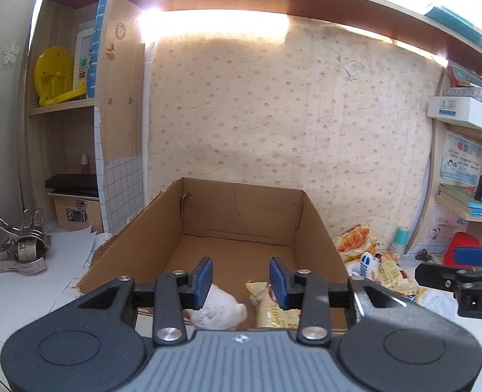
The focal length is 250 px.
Using depth, how far is the cardboard box at pixel (314, 229) from the point at (258, 25) in m?
0.348
Estimate the true distance between the point at (295, 24) and the point at (278, 149). [m]
0.231
Let me know the depth of the cardboard box at pixel (314, 229). [m]
0.331
Estimate the camera's range to the point at (258, 25). [m]
0.353
Determine the distance from the point at (436, 136) to the point at (217, 128). [m]
0.424
Q: distance between the point at (397, 151) and the point at (385, 98) in m?
0.101
More than 0.9 meters between the camera and the point at (217, 128)?
no
